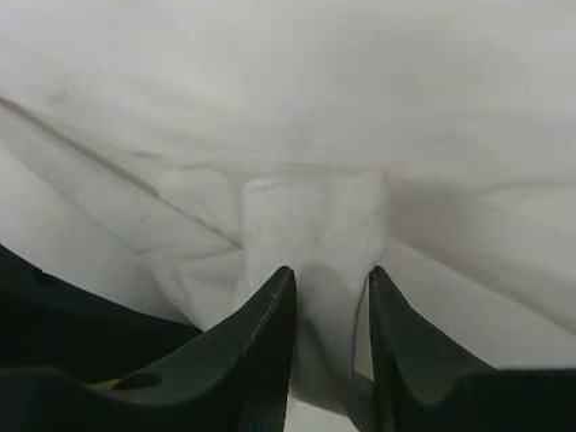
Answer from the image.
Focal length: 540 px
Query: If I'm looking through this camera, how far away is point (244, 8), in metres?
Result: 0.22m.
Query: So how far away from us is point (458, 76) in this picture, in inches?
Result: 7in.
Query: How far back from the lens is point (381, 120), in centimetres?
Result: 20cm.
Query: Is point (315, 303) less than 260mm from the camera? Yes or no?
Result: Yes.
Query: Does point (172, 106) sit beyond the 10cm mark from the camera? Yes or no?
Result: Yes.
